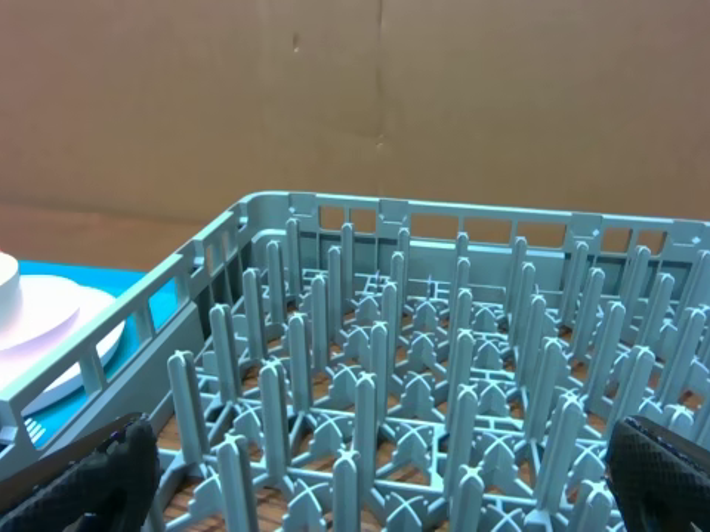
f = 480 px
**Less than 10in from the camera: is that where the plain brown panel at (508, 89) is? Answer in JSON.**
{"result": false}

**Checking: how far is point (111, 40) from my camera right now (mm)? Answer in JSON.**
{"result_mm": 608}

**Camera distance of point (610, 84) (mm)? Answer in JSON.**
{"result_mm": 486}

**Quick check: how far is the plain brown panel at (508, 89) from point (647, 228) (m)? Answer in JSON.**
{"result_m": 0.208}

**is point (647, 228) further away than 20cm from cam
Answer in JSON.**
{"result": true}

